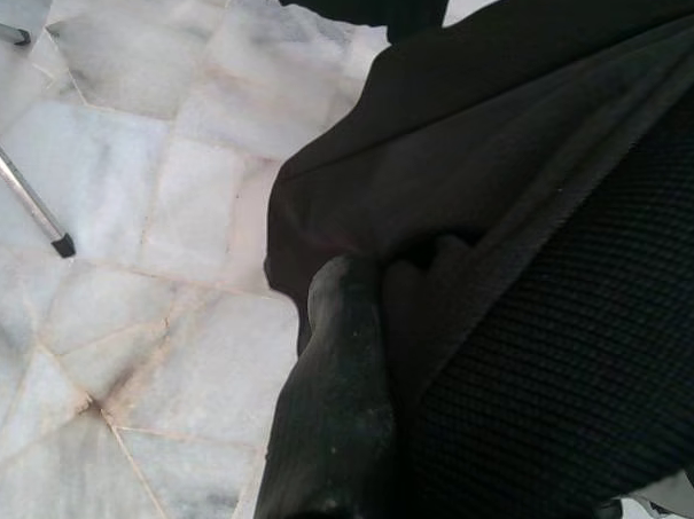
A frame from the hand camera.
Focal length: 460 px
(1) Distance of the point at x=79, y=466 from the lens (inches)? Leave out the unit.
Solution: 26.2
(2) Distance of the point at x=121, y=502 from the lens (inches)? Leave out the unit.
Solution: 25.7
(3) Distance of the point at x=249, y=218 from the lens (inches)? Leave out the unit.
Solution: 30.7
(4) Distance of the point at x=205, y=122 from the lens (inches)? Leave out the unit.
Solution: 32.8
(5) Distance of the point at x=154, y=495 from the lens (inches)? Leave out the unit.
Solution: 25.7
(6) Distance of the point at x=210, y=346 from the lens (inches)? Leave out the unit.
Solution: 28.2
